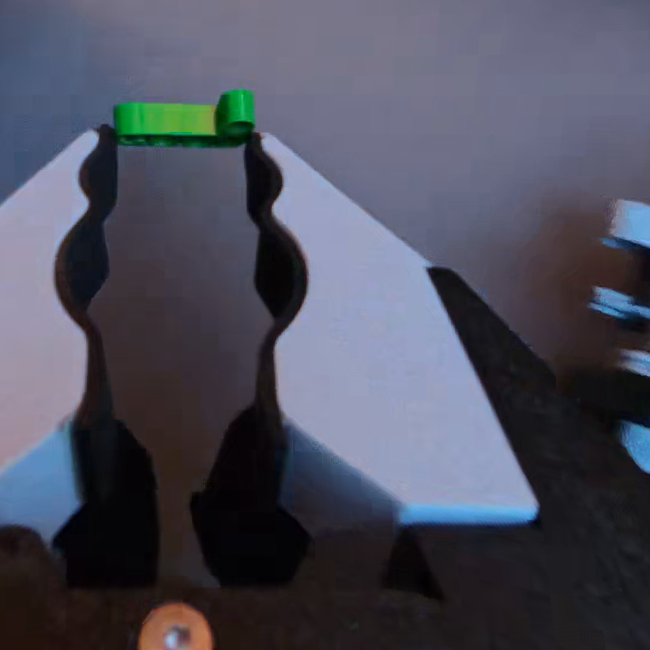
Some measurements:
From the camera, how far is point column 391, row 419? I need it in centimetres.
Close to 7.8 centimetres.

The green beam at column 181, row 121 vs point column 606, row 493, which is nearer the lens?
point column 606, row 493

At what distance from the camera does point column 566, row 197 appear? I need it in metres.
It's roughly 0.168 metres from the lens.

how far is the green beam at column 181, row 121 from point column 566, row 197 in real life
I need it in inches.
3.8 inches or so.

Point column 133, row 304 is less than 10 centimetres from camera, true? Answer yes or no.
No.

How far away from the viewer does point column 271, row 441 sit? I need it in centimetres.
Estimated at 7.7 centimetres.

